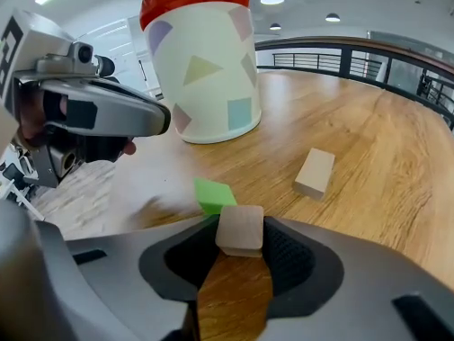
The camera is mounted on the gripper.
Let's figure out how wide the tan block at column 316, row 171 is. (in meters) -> 0.032 m
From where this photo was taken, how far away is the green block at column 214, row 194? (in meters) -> 0.123 m
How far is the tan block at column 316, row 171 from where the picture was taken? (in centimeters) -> 13.3 cm
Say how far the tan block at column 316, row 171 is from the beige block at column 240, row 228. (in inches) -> 3.8 in
